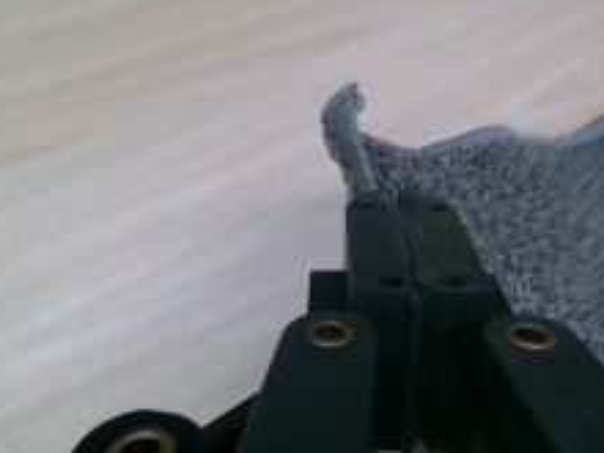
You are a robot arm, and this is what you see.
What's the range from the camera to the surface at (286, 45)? 8.5 inches.
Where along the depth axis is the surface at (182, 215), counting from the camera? 7.4 inches.
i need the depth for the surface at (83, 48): 8.6 inches.
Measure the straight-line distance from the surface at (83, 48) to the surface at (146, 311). 4.1 inches.
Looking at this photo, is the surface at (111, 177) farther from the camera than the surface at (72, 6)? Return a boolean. False
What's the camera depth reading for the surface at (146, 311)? 6.9 inches.
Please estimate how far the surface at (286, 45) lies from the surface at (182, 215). 3.0 inches.
